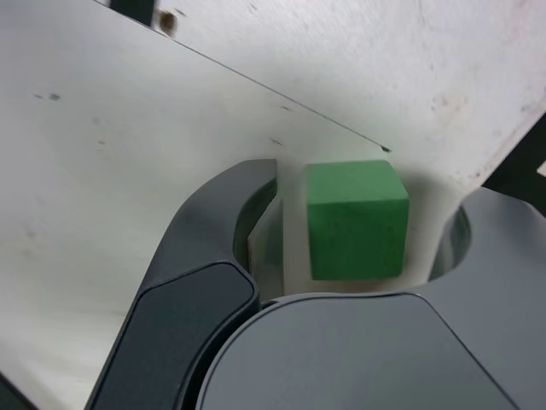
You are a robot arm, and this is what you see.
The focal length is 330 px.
| deeper of the point at (516, 89) and the point at (62, 320) | the point at (62, 320) |
| line length the point at (62, 320) to the point at (516, 89) | 28.9 centimetres |
| range the point at (508, 156) to the point at (478, 17) | 6.2 centimetres |
| the point at (508, 156) distance from viewpoint | 15.0 centimetres |
